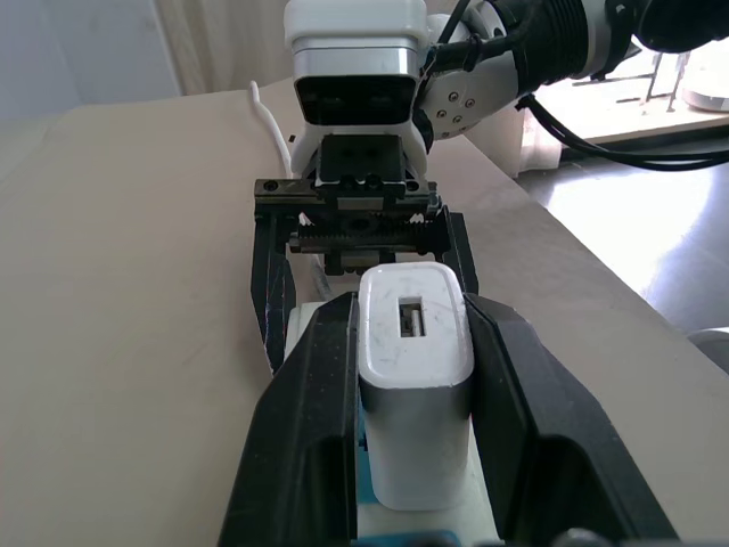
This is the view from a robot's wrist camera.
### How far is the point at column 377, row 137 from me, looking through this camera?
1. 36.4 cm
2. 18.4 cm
2

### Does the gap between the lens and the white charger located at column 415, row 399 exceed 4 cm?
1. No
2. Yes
2

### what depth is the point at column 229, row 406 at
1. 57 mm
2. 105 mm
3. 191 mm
3

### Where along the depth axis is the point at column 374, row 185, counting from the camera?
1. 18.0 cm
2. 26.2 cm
1

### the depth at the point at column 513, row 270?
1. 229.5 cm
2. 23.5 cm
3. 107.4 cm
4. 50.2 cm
2

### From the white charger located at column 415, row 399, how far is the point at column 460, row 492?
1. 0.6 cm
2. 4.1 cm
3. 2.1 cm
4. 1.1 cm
2

